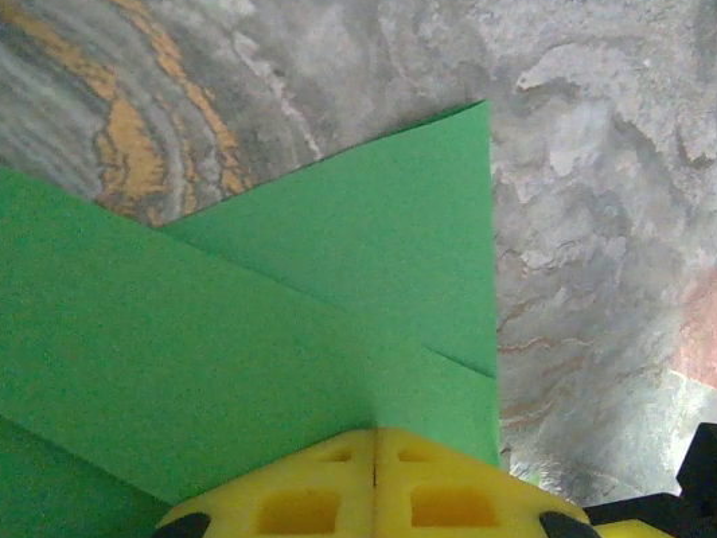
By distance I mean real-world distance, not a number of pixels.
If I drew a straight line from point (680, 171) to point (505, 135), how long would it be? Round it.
0.09 m
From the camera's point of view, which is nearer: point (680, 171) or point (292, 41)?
Point (292, 41)
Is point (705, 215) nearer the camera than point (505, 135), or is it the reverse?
Point (505, 135)
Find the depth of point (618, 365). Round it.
0.17 m
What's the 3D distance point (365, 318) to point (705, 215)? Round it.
0.16 m
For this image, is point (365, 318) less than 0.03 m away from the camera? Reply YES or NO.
NO
